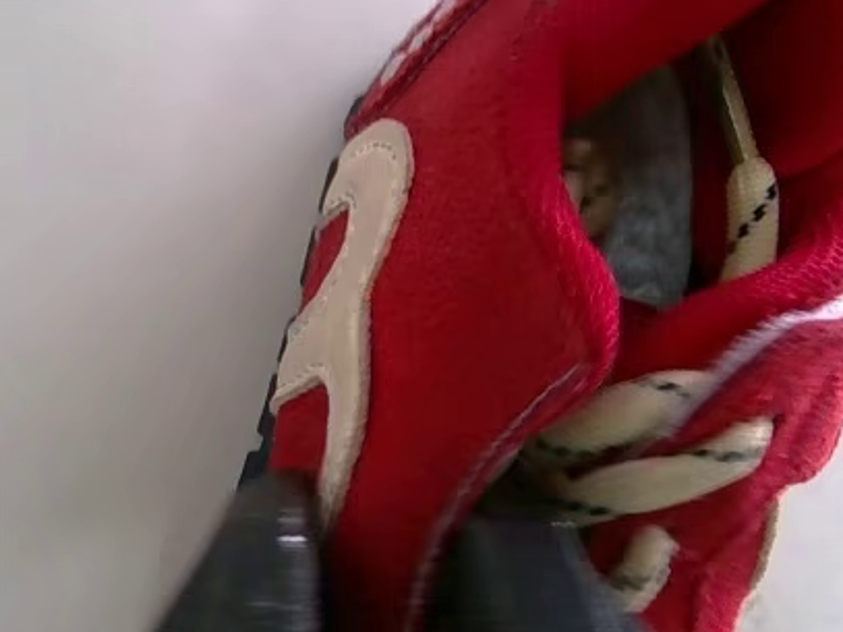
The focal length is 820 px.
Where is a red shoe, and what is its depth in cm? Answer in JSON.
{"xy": [460, 334], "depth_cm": 7.6}
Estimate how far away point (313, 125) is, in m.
0.113
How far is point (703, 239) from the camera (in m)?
0.091
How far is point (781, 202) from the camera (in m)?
0.088
